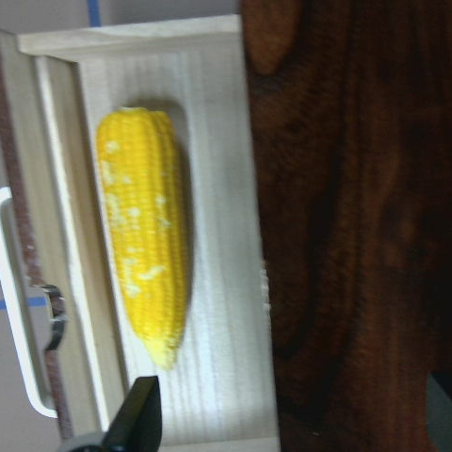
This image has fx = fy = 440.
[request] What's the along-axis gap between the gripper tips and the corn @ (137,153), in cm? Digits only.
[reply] 10.0
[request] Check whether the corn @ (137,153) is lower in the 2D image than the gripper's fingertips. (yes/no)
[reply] no
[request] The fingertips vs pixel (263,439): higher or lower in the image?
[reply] higher
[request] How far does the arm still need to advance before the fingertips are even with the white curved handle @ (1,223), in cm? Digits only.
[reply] 12.1
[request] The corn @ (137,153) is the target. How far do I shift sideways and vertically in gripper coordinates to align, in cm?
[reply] 8.1 left and 9.0 up
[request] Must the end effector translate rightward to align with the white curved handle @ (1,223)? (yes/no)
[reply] no
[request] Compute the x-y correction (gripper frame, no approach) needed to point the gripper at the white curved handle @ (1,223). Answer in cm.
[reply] 17.5 left and 4.7 up
